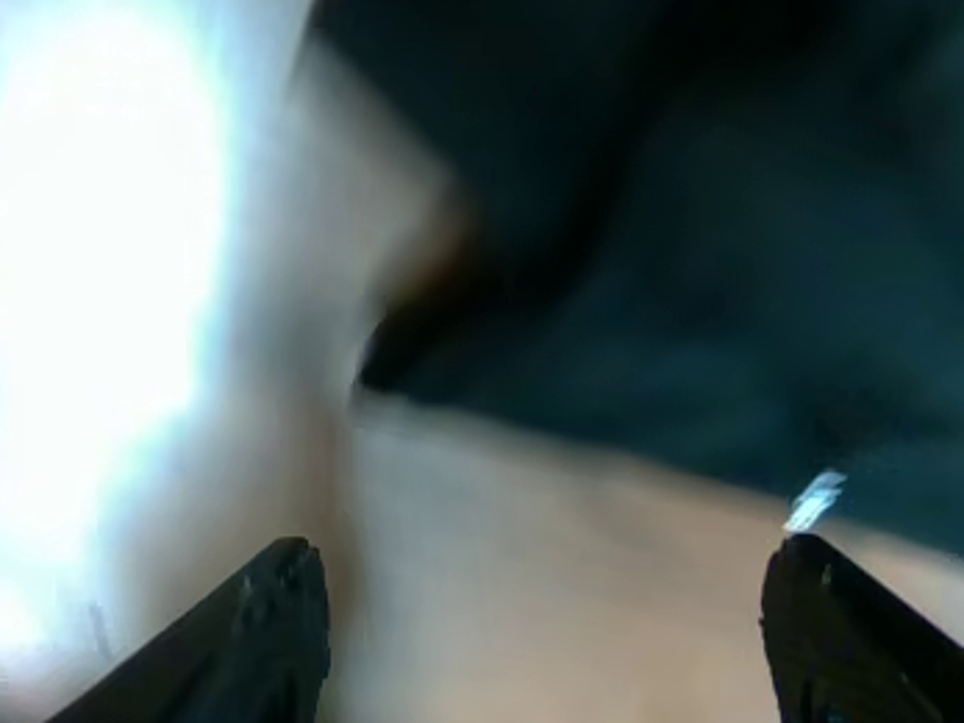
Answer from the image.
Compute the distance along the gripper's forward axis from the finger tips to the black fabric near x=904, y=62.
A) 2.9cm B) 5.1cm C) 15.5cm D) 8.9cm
C
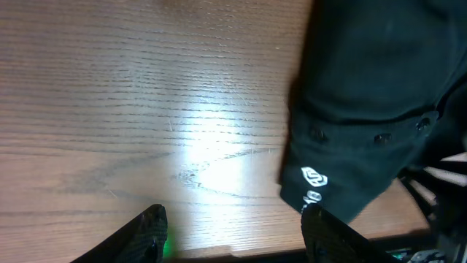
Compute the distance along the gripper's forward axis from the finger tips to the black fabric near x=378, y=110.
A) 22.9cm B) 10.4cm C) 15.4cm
B
